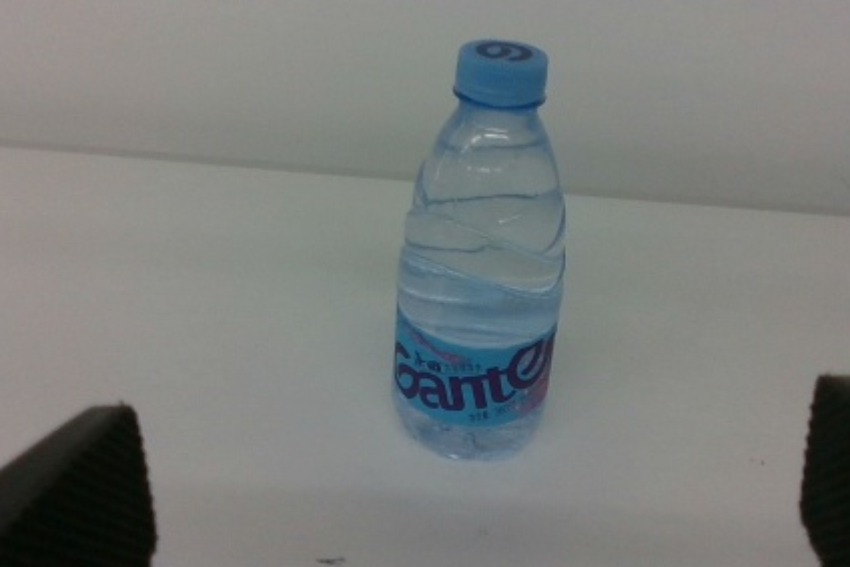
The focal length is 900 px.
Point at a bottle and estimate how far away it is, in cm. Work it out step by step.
Pixel: (482, 253)
Edges: (405, 242), (565, 258)
Size in pixels = sqrt((565 - 405)^2 + (258 - 242)^2) = 161 px
Physical size ≈ 6.1 cm
Depth = focal length * physical size / size in pixels = 900 * 6.1 / 161 = 34.1 cm
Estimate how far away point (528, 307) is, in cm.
34.0
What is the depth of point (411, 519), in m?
0.353
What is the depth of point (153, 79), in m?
0.617
